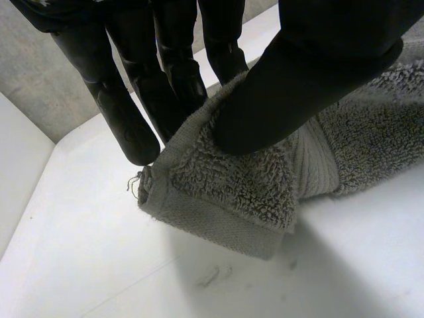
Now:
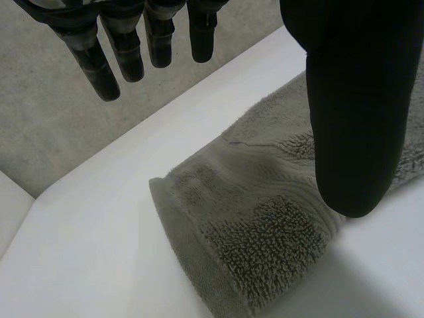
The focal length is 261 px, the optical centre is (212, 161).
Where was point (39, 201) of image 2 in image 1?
[59, 146]
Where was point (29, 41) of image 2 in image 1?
out of view
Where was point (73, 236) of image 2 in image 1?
[104, 176]
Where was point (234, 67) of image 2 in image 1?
[261, 22]
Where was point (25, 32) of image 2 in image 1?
out of view
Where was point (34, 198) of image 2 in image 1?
[54, 143]
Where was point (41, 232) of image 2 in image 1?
[69, 173]
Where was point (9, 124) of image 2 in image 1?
[30, 66]
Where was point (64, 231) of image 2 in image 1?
[94, 171]
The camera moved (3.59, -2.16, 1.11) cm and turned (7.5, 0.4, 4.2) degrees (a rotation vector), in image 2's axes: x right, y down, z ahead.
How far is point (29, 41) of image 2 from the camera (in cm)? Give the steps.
Match in image 1: out of view, so can't triangulate
Estimated depth ≈ 53.1 cm
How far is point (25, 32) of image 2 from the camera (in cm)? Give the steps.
Match in image 1: out of view, so can't triangulate
Estimated depth ≈ 52.4 cm
